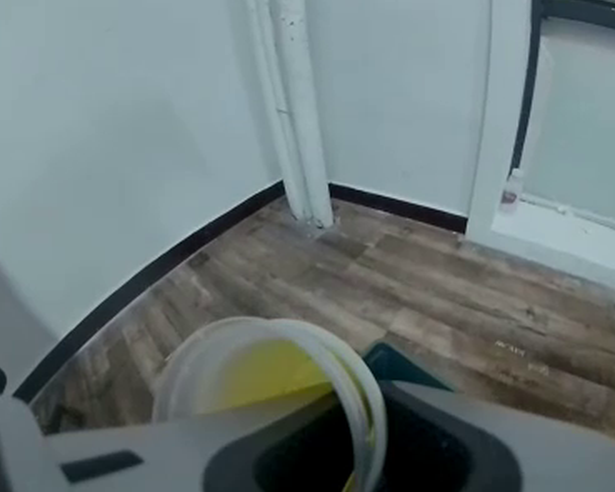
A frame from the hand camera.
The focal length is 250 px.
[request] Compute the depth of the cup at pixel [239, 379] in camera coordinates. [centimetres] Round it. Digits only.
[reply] 12
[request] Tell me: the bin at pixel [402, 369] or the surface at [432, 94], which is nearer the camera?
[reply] bin at pixel [402, 369]
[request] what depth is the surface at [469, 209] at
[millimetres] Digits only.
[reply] 807
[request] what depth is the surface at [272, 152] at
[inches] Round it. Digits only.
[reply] 53
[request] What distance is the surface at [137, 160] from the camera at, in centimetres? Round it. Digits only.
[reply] 93
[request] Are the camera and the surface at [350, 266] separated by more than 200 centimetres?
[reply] No
